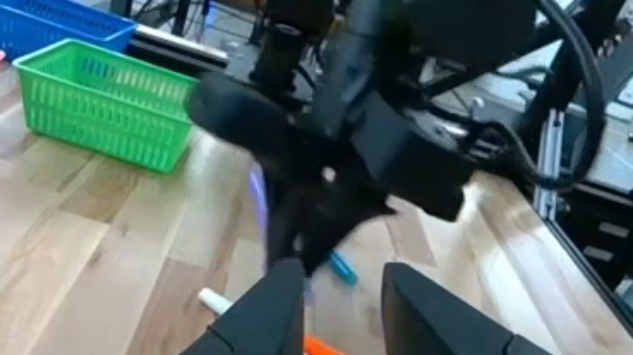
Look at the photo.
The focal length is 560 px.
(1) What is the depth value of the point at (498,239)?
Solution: ~60.3 cm.
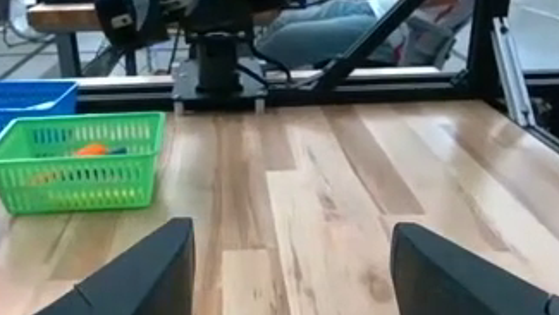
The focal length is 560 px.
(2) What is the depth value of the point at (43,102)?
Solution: ~68.1 cm.
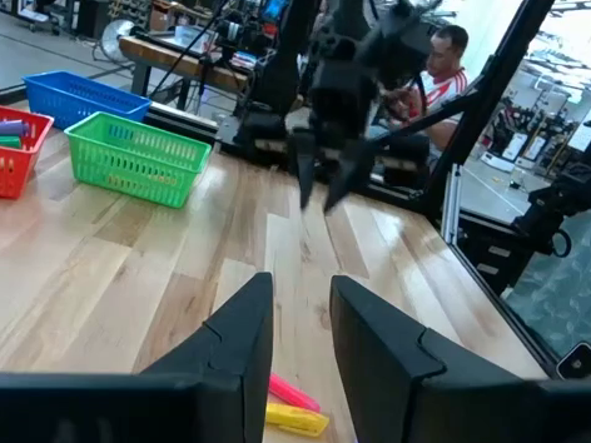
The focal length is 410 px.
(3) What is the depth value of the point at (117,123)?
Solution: ~52.1 cm.
